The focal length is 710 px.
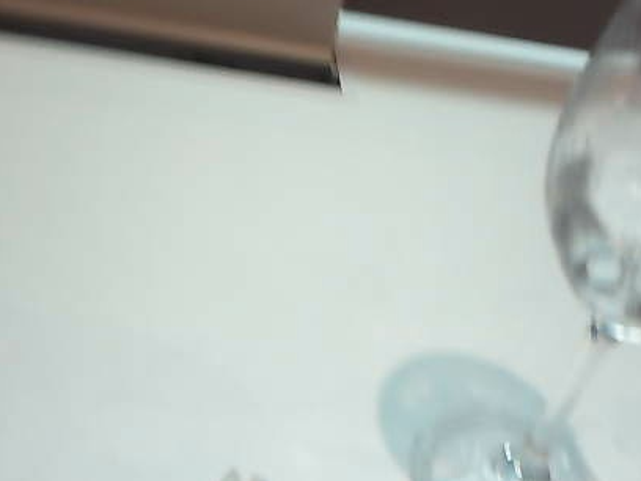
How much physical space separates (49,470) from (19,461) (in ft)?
0.035

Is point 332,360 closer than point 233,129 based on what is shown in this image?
Yes

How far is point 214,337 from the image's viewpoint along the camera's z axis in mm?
310

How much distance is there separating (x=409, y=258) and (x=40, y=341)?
0.631 ft

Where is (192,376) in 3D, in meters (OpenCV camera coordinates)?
(-0.052, 0.055, 0.289)

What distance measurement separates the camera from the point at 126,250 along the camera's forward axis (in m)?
0.347

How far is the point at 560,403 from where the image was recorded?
31.8 cm

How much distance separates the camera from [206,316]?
319 millimetres

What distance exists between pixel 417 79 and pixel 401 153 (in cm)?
14.3

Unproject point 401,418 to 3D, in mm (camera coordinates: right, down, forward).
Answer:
(33, 73, 292)

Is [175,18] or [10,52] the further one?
[175,18]

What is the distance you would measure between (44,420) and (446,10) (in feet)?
1.738

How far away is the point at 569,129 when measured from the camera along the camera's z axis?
186 mm

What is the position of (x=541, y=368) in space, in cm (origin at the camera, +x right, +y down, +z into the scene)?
(10.2, 5.9, 33.4)

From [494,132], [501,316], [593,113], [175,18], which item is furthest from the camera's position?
[175,18]

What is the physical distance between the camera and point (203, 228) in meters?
0.374

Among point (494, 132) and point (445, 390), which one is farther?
point (494, 132)

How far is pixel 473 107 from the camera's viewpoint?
0.578 m

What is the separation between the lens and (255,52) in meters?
0.588

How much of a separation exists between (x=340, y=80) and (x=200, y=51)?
0.115 m

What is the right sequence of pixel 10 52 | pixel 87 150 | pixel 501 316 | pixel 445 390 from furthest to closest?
pixel 10 52
pixel 87 150
pixel 501 316
pixel 445 390

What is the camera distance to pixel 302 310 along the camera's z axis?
1.103 feet

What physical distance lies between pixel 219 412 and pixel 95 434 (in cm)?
4.6
